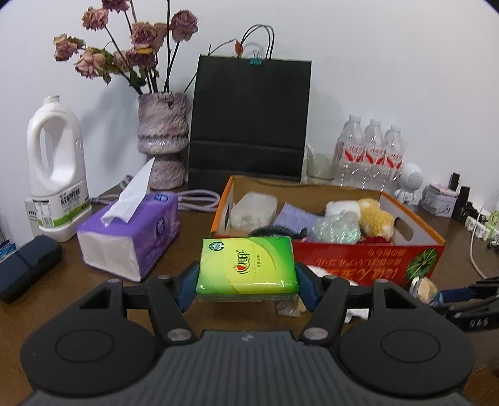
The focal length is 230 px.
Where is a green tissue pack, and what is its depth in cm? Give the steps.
Location: (246, 265)
Opposite edges: (199, 268), (294, 268)
Size in pixels = 294 - 199 = 95 px
Physical size ≈ 5.9 cm
Distance = focal length * physical size / size in pixels = 230 * 5.9 / 95 = 14.3 cm
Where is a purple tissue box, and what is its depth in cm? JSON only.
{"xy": [131, 231], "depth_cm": 23.2}
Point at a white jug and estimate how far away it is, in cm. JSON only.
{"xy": [56, 168], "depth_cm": 29.0}
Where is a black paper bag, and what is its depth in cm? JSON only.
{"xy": [249, 122], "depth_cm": 47.4}
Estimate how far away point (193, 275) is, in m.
0.127
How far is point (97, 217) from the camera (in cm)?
25.0
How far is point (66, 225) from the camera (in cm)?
29.7
